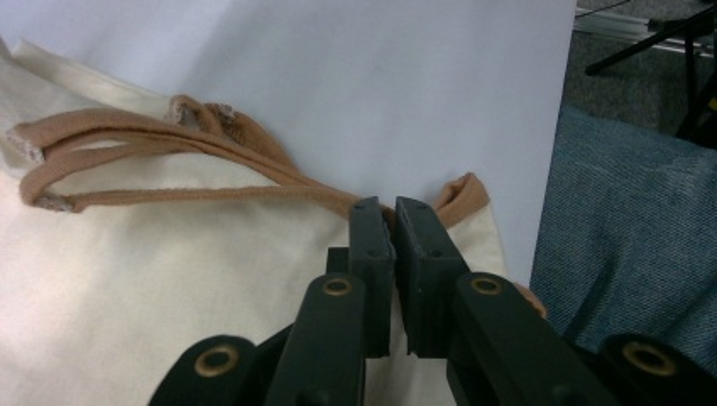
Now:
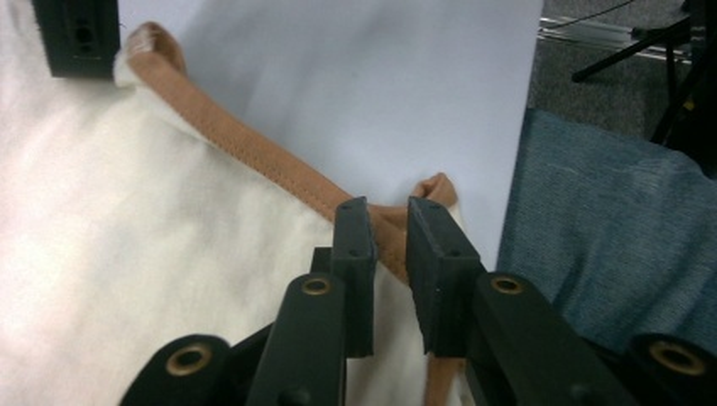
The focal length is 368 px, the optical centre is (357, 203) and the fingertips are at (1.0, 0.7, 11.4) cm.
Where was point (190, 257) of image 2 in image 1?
[205, 265]
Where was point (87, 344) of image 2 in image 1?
[98, 357]
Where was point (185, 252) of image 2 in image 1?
[200, 260]
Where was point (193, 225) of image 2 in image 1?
[209, 231]
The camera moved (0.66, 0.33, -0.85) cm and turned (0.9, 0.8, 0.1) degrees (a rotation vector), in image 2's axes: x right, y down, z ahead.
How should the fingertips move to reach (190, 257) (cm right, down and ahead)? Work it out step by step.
Match in image 1: (205, 265)
Lens distortion: small
Without the rotation = (205, 265) rotated by (-0.9, -0.8, -0.1) degrees = (199, 272)
Disparity in y = 272 - 257 = 15 px
Pixels from centre = 272 - 203 = 69 px
Depth = (focal length × move down - pixels from centre × move ahead) / disparity = (368 × 0.33 - 69 × (-0.85)) / 15 = (121.44 - (-58.65)) / 15 = 180.09 / 15 = 12.0 cm
Right of the camera = (x - centre x) × depth / focal length = (190 - 357) × 12.0 / 368 = -5.4 cm
Down from the camera = (y - centre y) × depth / focal length = (257 - 203) × 12.0 / 368 = 1.8 cm
From the fingertips = (right, down, depth) - fingertips = (-5.4, 1.8, 12.0) - (1.0, 0.7, 11.4) = (-6.4, 1.1, 0.6) cm
Would closing now pinch that exact spot? no
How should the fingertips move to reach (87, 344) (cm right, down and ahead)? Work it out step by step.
Match in image 1: (98, 357)
Lens distortion: small
Without the rotation = (98, 357) rotated by (-0.9, -0.8, -0.1) degrees = (89, 366)
Disparity in y = 366 - 344 = 22 px
Pixels from centre = 366 - 203 = 163 px
Depth = (focal length × move down - pixels from centre × move ahead) / disparity = (368 × 0.33 - 163 × (-0.85)) / 22 = (121.44 - (-138.55)) / 22 = 259.99 / 22 = 11.8 cm
Right of the camera ≈ -8.8 cm
Down from the camera ≈ 4.6 cm
From the fingertips = (right, down, depth) - fingertips = (-8.8, 4.6, 11.8) - (1.0, 0.7, 11.4) = (-9.8, 3.9, 0.4) cm
Would closing now pinch that exact spot? no
